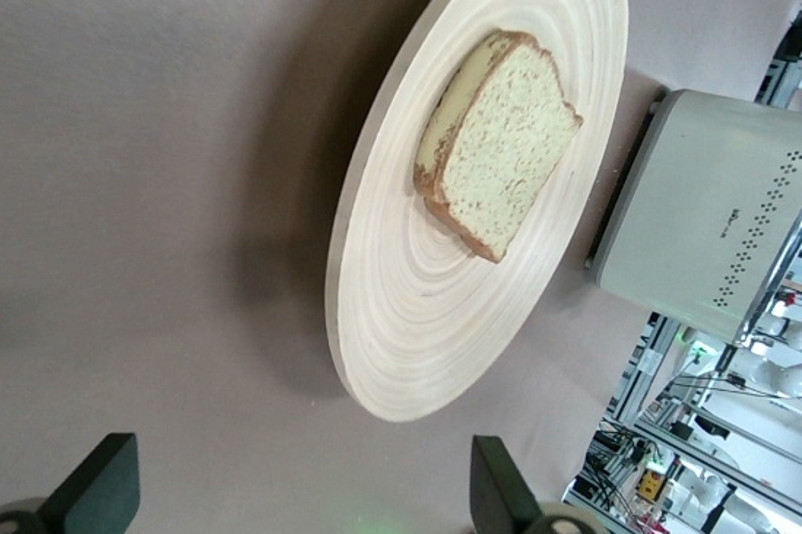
Question: Can you see a plate?
Answer: yes

